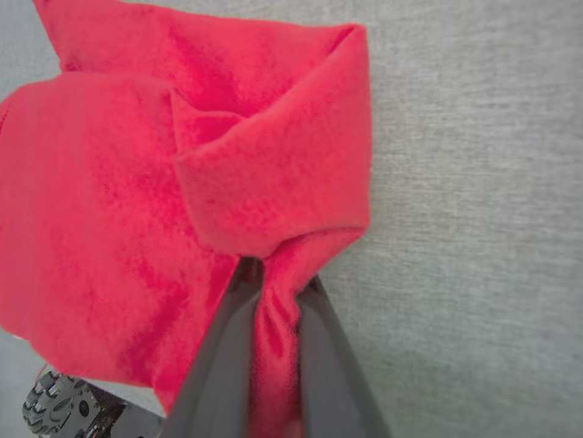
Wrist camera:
Tell me: point (406,310) or point (30,173), which is nearer the camera?
[A] point (406,310)
[B] point (30,173)
=> A
Tell me: point (441,287) or point (58,122), which is nearer the camera?
[A] point (441,287)
[B] point (58,122)
=> A
What's the z-distance of point (479,266) from the camera?
[A] 20.0cm
[B] 10.3cm
=> B
Along the viewing direction, how far away is point (557,352)?
[A] 3.7cm
[B] 6.0cm
[C] 9.7cm
=> C
